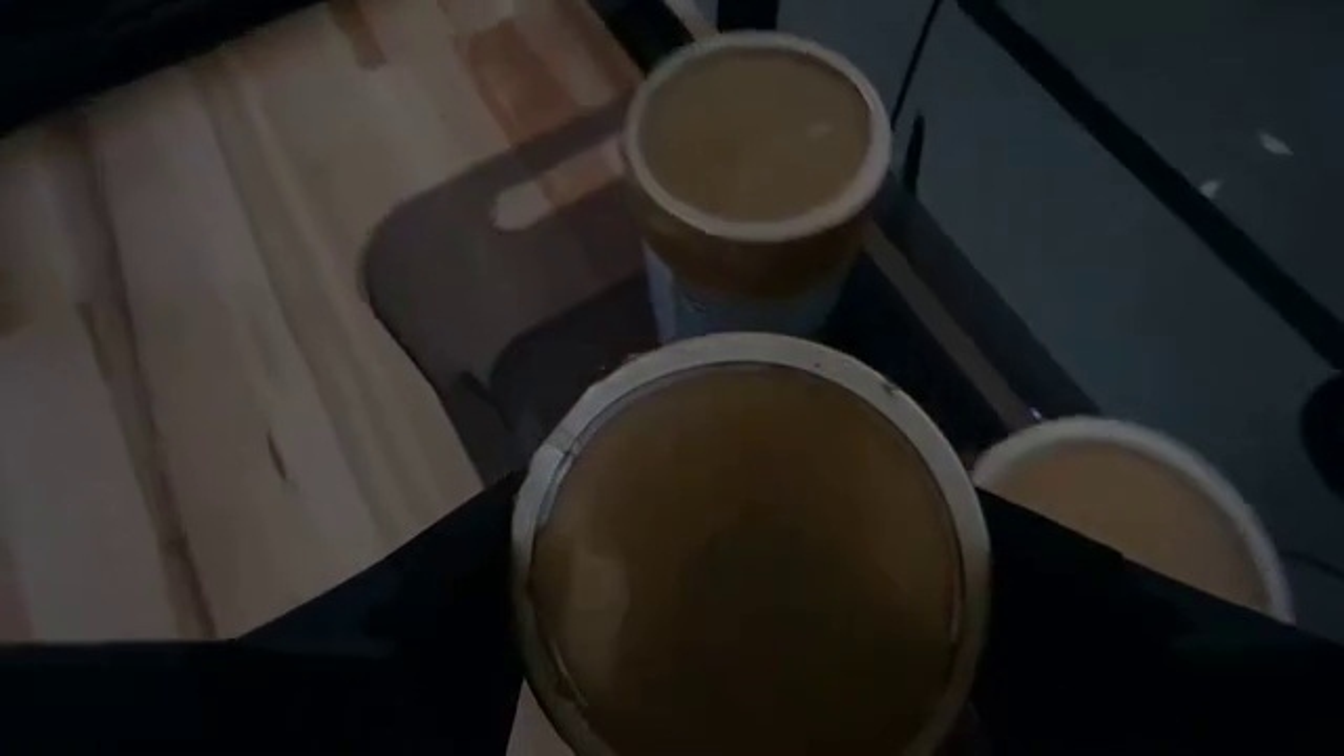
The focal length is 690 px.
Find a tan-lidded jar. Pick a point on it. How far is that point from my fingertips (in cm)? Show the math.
Where the fingertips would meet: at (743, 500), depth ≈ 10.9 cm
Tan-lidded jar: at (752, 542), depth ≈ 8.1 cm
Forward = object depth - fingertip depth = 8.1 - 10.9 = -2.8 cm
Right of the fingertips ≈ -0.2 cm
Down from the fingertips ≈ 0.0 cm
Total distance = √(forward² + right² + down²) = √((-2.8)² + (-0.2)² + 0.0²) = 2.8 cm
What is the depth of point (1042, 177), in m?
1.282
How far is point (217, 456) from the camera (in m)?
0.252
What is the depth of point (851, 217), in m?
0.143
